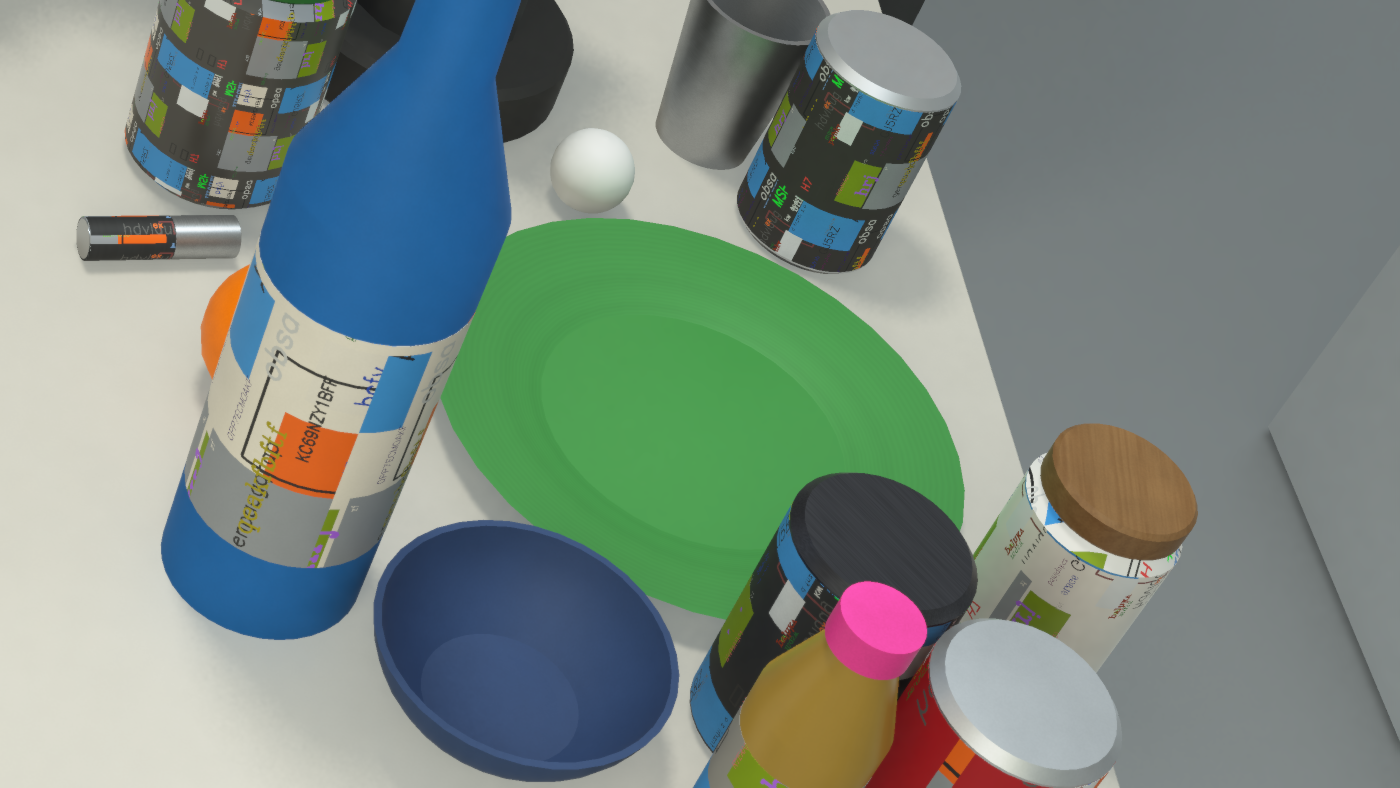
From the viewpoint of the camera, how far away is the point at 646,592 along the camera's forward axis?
929 millimetres

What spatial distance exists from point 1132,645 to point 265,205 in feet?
5.047

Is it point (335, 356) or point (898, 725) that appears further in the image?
point (898, 725)

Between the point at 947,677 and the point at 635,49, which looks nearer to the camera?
the point at 947,677

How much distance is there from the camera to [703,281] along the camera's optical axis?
109.8cm

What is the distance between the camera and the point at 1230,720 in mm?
2375

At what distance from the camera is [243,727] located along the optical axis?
0.831 metres

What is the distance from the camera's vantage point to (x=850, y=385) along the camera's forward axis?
42.65 inches

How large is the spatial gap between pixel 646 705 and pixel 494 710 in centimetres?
5.6

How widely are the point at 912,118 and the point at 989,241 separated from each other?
69.86 inches

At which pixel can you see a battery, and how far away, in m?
(158, 237), 0.975 m

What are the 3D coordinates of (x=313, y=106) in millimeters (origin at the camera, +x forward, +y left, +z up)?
(1008, 164, 122)

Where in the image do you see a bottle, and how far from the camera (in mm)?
(824,700), 761 mm

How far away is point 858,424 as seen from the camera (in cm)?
106.9

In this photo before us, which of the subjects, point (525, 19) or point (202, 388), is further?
point (525, 19)

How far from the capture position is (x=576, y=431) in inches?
39.41

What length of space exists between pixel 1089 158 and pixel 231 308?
90.06 inches

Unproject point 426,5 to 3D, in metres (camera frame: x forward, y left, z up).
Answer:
(0.720, 0.083, 0.118)

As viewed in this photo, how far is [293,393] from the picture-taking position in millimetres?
787
